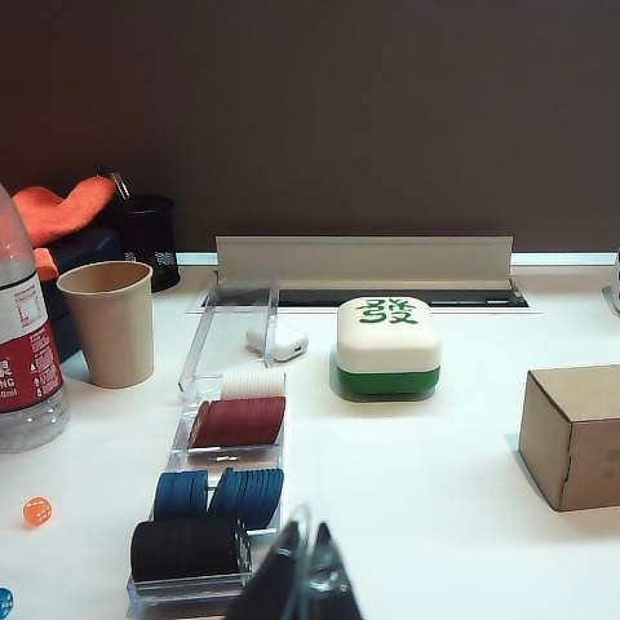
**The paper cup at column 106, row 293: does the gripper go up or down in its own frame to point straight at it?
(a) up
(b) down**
b

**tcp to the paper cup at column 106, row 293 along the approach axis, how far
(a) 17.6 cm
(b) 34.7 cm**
b

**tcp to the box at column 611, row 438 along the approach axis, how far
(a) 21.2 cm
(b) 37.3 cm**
a

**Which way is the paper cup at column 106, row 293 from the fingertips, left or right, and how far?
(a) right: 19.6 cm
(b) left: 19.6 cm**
b

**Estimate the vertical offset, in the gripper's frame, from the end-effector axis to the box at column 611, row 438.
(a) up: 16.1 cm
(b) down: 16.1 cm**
b

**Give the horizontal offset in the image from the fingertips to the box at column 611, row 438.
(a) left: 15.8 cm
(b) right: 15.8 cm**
b

